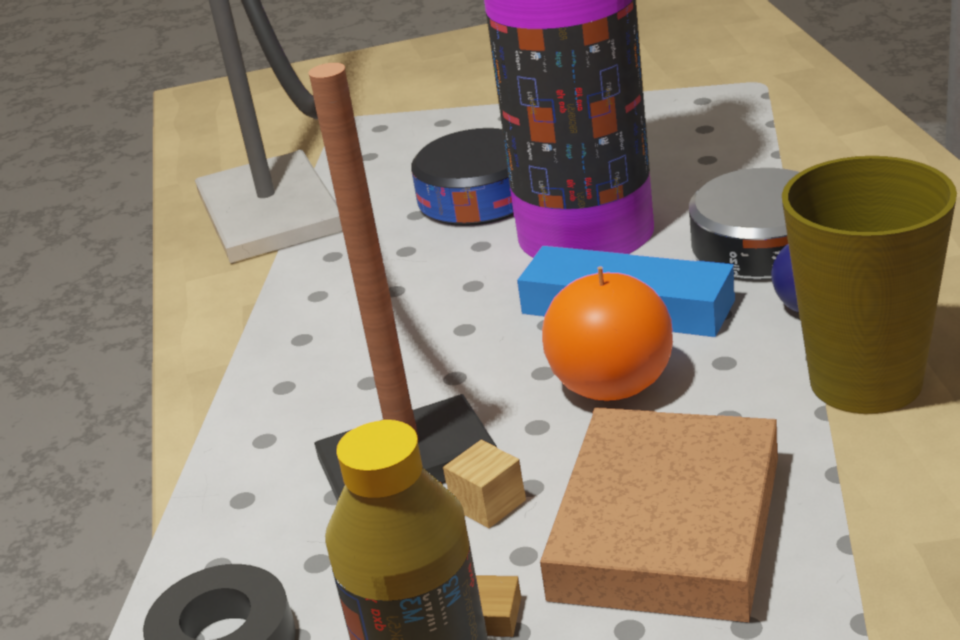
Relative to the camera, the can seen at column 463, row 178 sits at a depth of 35.9 inches.
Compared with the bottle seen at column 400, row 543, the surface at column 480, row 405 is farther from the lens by 9.4 inches.
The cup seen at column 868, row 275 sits 25.6 inches from the camera.
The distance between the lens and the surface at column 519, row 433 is 28.7 inches.
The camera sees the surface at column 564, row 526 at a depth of 24.6 inches.
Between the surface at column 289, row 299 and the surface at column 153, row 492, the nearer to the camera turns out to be the surface at column 153, row 492.
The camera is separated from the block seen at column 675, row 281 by 31.1 inches.
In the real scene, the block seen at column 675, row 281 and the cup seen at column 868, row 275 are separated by 6.2 inches, point to point.
